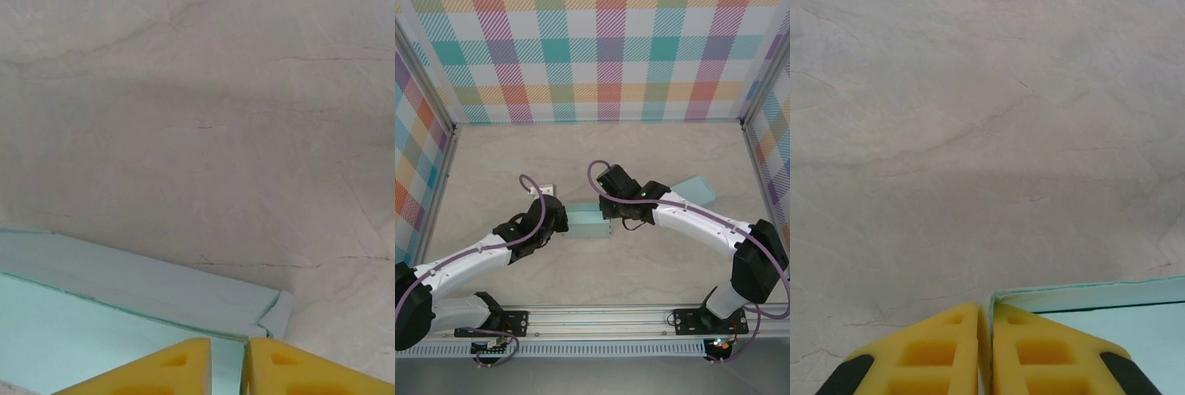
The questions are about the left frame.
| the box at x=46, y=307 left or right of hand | left |
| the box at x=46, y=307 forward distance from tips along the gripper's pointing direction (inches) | 1.6 |
